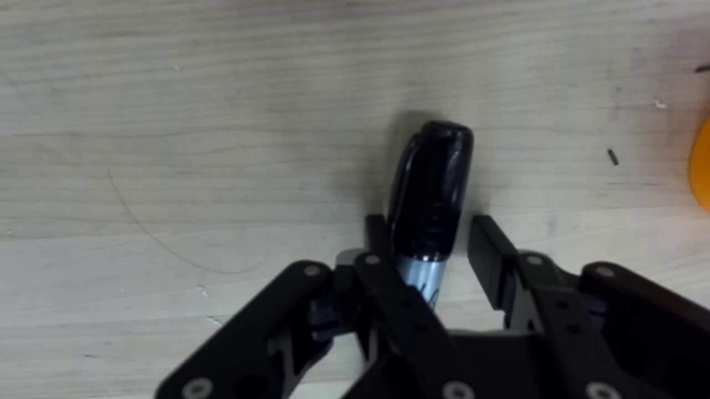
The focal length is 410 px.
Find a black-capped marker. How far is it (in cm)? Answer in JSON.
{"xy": [435, 188], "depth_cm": 14.4}
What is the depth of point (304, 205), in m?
0.165
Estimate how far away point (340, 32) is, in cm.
14.2
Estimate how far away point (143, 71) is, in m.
0.144
